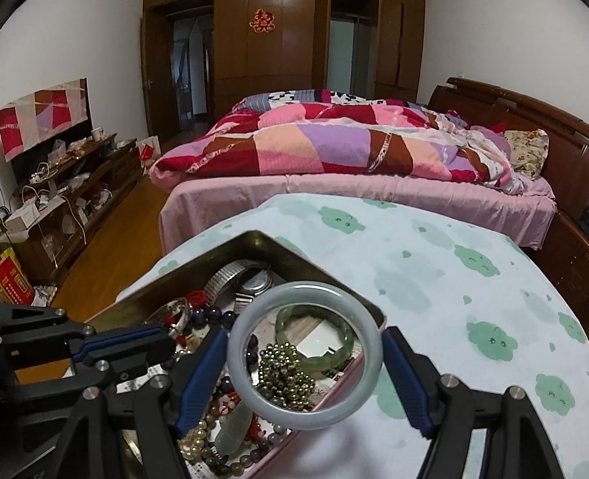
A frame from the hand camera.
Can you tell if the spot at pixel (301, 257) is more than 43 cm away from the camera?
nope
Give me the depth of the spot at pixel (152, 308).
The camera is separated from the spot at pixel (152, 308) by 18.2 cm.
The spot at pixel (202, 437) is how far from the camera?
The spot at pixel (202, 437) is at a depth of 12.1 cm.
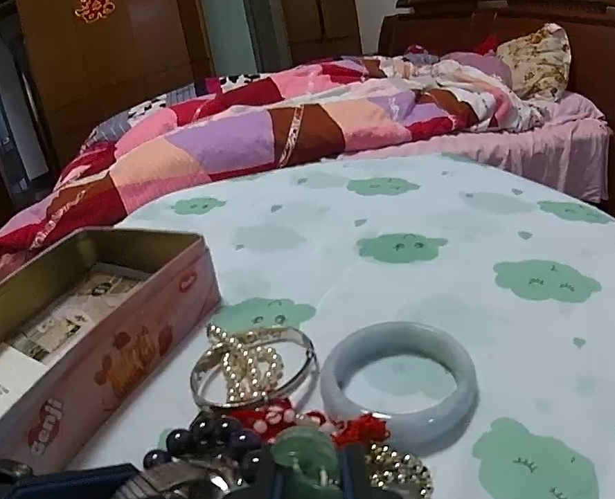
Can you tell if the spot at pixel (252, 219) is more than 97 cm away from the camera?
nope
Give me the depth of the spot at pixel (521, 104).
The camera is separated from the spot at pixel (521, 104) by 123.3 cm.
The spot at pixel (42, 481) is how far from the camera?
The spot at pixel (42, 481) is at a depth of 10.5 cm.
